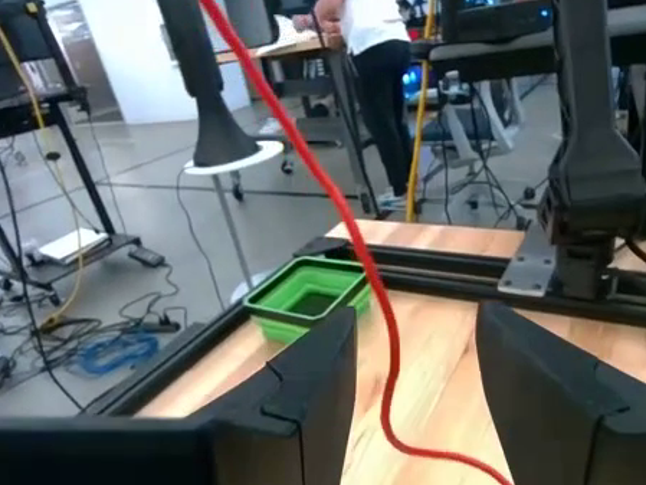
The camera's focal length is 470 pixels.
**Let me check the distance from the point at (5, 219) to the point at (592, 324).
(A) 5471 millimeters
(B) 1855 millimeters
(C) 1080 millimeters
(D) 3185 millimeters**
(D) 3185 millimeters

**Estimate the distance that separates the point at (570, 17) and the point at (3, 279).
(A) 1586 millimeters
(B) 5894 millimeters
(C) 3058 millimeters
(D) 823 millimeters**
(C) 3058 millimeters

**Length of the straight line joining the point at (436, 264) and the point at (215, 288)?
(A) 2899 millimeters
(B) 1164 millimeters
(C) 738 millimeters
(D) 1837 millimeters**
(D) 1837 millimeters

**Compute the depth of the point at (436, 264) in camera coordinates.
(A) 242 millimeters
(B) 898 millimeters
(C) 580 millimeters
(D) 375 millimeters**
(C) 580 millimeters

